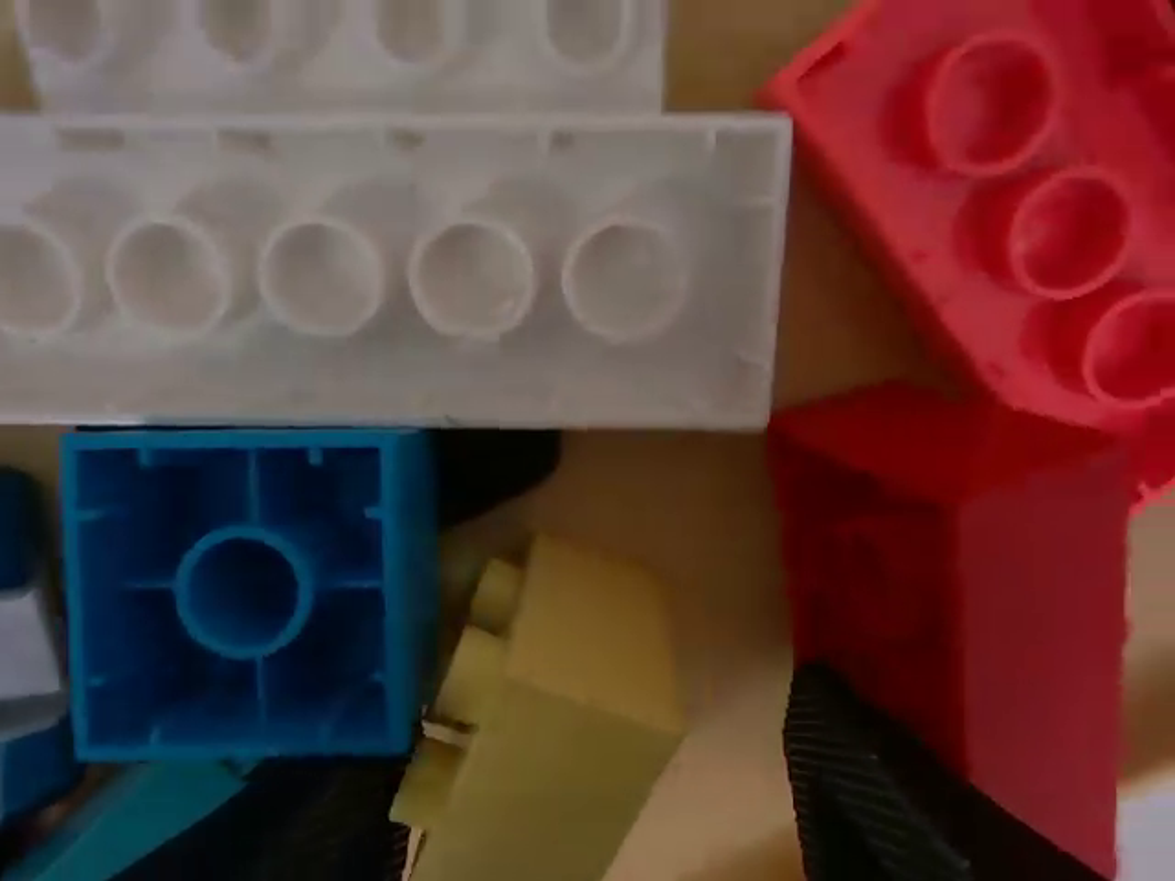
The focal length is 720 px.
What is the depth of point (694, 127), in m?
0.068
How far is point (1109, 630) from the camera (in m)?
0.068
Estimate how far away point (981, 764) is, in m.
0.066
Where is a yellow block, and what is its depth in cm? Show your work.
Position in the image: (568, 718)
Edge pixels: (440, 691), (660, 775)
Size in pixels = sqrt((660 - 440)^2 + (775 - 691)^2) = 235 px
Real size: about 2.3 cm
Distance = focal length * real size / size in pixels = 720 * 2.3 / 235 = 7.0 cm
